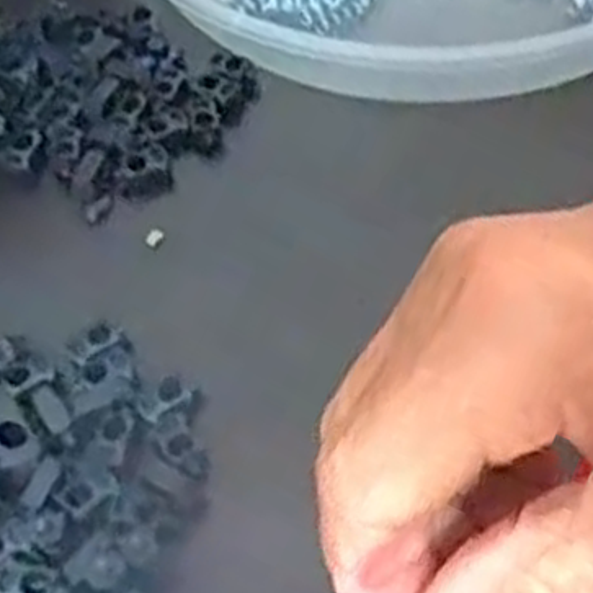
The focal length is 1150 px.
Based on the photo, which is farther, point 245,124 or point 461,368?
point 245,124

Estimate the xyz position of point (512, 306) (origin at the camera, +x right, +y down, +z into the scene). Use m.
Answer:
(0.032, 0.002, 0.170)

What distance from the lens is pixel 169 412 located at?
0.292 meters

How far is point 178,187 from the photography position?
1.142 feet

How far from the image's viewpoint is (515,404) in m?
0.171

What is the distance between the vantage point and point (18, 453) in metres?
0.286

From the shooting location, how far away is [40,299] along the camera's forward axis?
1.098 feet

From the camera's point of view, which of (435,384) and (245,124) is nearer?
(435,384)

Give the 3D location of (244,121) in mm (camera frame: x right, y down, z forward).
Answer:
(-16, -54, 352)

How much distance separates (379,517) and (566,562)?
30 mm

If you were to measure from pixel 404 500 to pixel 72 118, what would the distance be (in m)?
0.204

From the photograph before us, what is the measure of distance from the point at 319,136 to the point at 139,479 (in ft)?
0.404

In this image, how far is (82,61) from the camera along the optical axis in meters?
0.360

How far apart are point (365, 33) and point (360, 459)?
211 mm

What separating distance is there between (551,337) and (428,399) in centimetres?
2.1

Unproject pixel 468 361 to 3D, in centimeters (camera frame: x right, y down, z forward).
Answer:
(2.6, 1.0, 17.2)

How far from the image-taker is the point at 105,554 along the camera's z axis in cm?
26.9

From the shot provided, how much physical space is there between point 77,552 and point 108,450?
2.7 centimetres

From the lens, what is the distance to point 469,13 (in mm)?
368

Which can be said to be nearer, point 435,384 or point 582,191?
point 435,384

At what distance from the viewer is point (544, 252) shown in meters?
0.173
